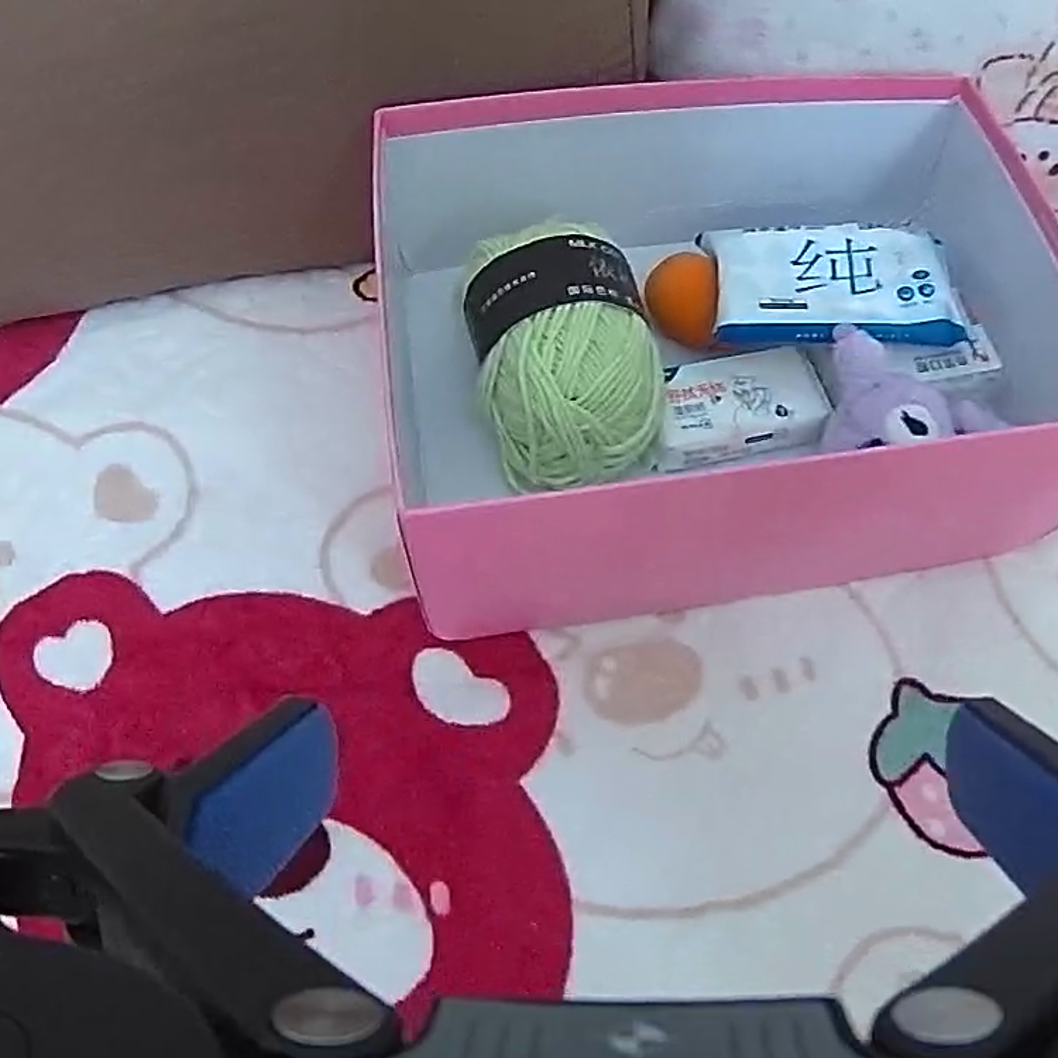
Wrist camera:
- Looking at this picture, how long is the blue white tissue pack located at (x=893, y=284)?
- ~10.8 cm
